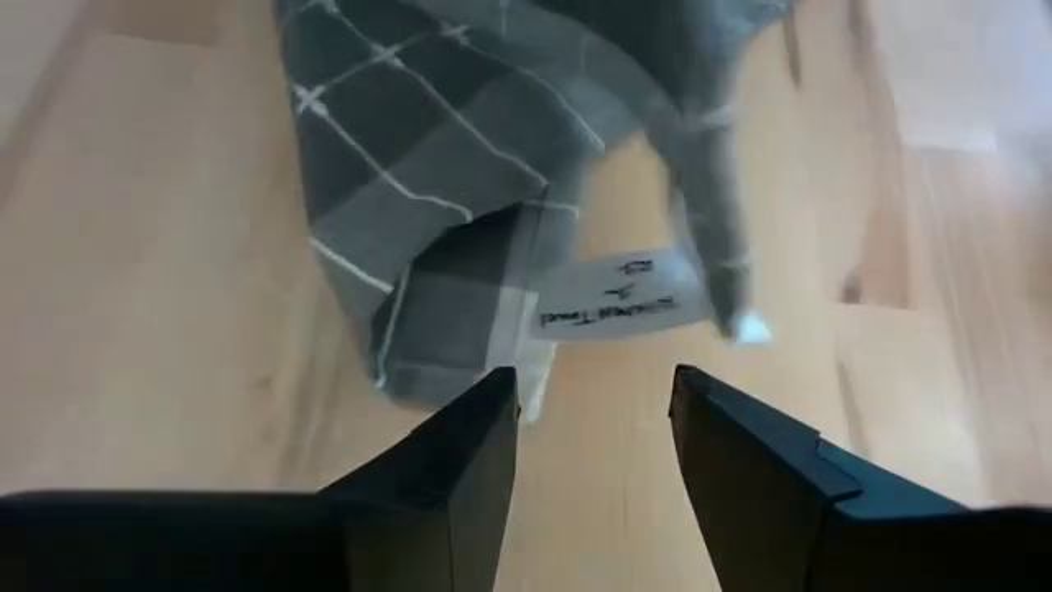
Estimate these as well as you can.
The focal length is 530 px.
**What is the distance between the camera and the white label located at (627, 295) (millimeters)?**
176

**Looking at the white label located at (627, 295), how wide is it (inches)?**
1.1

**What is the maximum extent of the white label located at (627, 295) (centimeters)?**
5.7

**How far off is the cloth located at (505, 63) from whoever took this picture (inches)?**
7.7

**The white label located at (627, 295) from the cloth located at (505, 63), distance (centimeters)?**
9.7

